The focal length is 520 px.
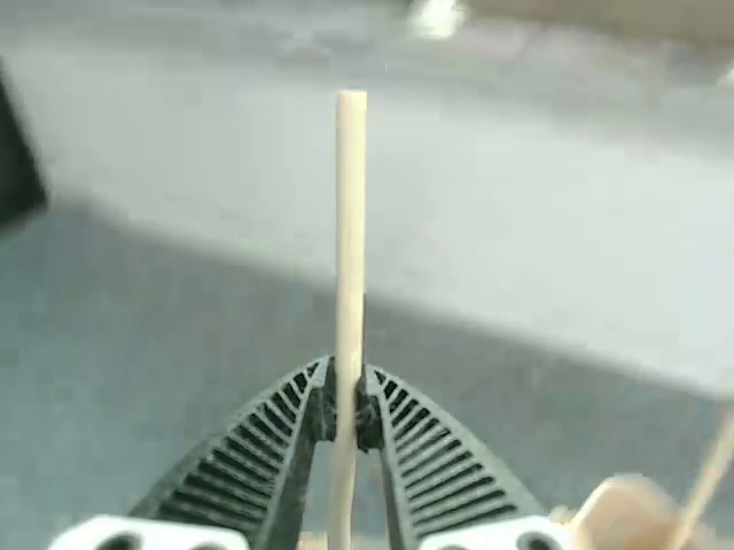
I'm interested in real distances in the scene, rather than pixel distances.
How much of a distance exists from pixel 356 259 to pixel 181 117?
51.1 centimetres

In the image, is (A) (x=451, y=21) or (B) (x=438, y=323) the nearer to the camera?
(A) (x=451, y=21)

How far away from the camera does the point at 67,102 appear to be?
632 millimetres

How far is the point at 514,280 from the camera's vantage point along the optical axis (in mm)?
500

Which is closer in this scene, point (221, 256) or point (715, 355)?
point (715, 355)

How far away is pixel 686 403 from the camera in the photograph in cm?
47.4

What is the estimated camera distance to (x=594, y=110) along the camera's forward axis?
376 mm

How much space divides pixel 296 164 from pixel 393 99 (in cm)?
13.8

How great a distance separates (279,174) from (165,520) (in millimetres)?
494

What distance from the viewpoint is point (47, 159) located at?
2.354 feet

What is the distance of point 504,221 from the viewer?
46.2 centimetres

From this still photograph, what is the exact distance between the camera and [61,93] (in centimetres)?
62.7

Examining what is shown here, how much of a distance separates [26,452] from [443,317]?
40.9cm

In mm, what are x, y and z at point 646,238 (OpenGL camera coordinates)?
(224, 25, -415)

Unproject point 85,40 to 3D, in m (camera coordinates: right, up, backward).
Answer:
(-0.296, 0.246, -0.561)

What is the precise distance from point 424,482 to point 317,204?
477mm

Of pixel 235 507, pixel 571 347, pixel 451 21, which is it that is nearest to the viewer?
pixel 235 507

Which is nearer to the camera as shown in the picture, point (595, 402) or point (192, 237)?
point (595, 402)

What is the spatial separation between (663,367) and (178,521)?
0.505 meters

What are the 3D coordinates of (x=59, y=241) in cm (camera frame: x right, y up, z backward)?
(-40.7, 3.9, -70.6)

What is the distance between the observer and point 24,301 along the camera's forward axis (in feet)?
1.989

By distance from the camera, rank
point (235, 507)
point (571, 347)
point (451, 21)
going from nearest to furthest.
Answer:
1. point (235, 507)
2. point (451, 21)
3. point (571, 347)

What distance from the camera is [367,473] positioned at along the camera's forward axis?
1.370ft
